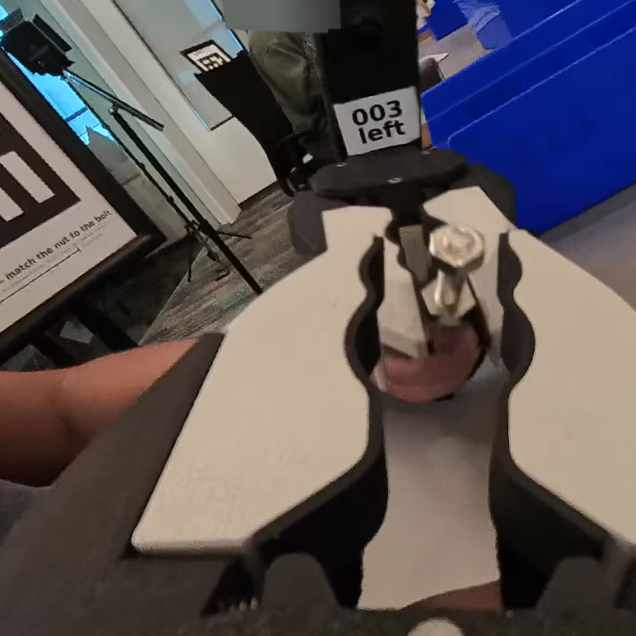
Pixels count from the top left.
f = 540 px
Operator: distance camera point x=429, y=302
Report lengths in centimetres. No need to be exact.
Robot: I'd estimate 15 cm.
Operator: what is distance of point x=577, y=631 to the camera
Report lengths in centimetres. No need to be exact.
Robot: The camera is 5 cm from point x=577, y=631.
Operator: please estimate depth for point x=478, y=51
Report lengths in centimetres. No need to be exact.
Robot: The depth is 102 cm.
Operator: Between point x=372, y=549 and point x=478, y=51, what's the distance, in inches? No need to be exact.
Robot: 41 in
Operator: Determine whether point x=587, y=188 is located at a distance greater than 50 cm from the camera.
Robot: No
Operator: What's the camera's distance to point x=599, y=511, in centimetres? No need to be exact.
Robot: It's 6 cm away.
